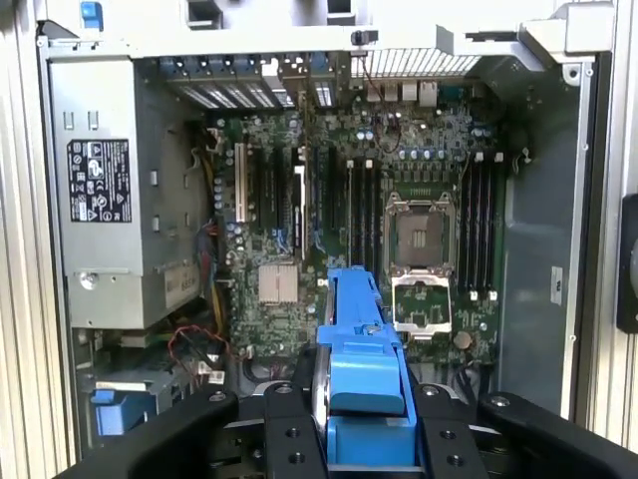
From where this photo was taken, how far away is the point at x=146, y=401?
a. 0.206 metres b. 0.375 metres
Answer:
b
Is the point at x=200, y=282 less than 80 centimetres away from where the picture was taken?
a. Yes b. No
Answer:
a
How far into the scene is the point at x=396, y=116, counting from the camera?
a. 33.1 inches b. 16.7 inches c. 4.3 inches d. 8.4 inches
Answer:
b
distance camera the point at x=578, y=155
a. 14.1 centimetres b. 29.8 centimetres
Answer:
b
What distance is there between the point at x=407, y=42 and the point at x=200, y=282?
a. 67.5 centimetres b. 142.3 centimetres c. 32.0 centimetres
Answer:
c
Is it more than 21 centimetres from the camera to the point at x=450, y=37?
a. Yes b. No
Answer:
a
